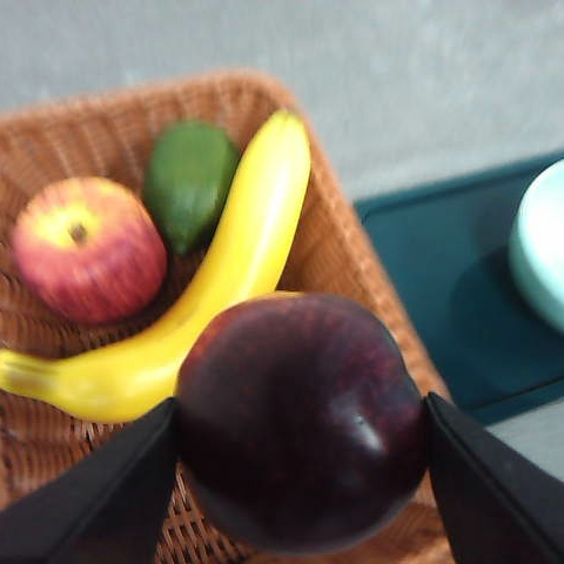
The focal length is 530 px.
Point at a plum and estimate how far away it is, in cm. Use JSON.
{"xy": [301, 416], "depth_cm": 10.2}
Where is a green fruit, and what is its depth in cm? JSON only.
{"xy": [194, 159], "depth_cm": 29.2}
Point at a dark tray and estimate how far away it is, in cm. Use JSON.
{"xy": [440, 234], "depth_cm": 36.1}
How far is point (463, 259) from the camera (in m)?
0.353
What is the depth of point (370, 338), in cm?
11.5
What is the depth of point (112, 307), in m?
0.257
